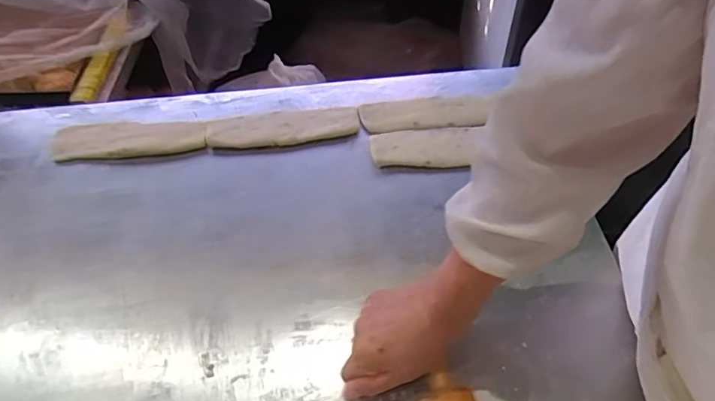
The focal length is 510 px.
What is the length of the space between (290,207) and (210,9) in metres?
0.552

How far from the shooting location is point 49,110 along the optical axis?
737 millimetres

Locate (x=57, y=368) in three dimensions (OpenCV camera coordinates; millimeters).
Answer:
(-301, 168, 532)

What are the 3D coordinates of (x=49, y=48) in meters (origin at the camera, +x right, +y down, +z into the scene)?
(-0.508, -0.252, 0.847)

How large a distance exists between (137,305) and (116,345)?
0.045 meters

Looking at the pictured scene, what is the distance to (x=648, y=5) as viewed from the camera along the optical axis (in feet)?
0.842

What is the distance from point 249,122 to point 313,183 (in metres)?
0.143

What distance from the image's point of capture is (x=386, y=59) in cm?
149.8

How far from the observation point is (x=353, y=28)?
1400 millimetres

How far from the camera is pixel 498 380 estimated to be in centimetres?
50.2

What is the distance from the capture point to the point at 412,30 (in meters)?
1.488

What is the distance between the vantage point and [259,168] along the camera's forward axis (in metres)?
0.673

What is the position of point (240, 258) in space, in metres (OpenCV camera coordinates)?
(-0.136, 0.067, 0.602)

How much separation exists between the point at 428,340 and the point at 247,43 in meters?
0.866

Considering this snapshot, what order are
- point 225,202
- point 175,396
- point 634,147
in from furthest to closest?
point 225,202
point 175,396
point 634,147

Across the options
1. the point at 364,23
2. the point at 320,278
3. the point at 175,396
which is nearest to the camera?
the point at 175,396

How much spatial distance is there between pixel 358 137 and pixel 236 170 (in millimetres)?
167

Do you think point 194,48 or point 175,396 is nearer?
point 175,396

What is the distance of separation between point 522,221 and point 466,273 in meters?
0.073

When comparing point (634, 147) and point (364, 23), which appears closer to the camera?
point (634, 147)

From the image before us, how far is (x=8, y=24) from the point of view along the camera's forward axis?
0.870 meters

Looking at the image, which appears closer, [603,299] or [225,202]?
[603,299]

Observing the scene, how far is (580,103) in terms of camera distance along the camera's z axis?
0.301 m
